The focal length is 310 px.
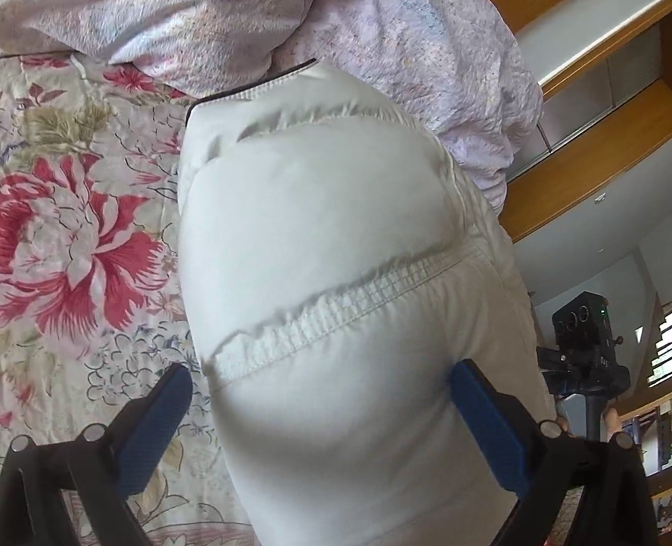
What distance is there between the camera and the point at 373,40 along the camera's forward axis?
0.271 metres

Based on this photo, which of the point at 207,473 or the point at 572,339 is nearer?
the point at 207,473

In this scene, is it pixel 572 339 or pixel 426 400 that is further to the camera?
pixel 572 339

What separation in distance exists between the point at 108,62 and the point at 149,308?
23.0cm

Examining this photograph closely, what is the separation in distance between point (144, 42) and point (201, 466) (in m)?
0.300

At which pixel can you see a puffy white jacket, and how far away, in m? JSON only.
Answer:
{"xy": [324, 263], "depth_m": 0.116}

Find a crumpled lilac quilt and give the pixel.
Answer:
(203, 9)

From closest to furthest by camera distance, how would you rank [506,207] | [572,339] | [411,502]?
1. [411,502]
2. [572,339]
3. [506,207]

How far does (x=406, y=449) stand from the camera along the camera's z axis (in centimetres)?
9.8

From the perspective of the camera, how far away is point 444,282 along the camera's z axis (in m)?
0.128

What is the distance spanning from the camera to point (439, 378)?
11.1 cm

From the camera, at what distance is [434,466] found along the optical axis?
0.097 metres

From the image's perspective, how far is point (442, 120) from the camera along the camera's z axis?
368 mm

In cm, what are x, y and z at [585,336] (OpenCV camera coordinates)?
(27.6, 6.8, 25.6)

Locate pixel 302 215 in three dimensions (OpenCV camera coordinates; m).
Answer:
(-0.013, -0.022, 0.118)

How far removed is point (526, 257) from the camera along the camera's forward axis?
5.887ft

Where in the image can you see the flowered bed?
(45, 232)

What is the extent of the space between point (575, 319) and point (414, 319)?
300 mm

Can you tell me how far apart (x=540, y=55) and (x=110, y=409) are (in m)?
0.858

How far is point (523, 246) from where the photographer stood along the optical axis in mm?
1589
